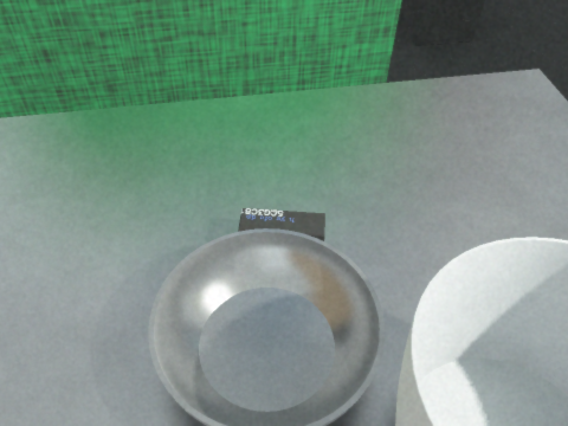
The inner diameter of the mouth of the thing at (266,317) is 4 inches.
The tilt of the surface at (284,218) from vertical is 90 deg.
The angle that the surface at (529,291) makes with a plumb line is 5 deg.
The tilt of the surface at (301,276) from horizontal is 43 deg.
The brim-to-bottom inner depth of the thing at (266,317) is 1 inch.
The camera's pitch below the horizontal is 48 deg.
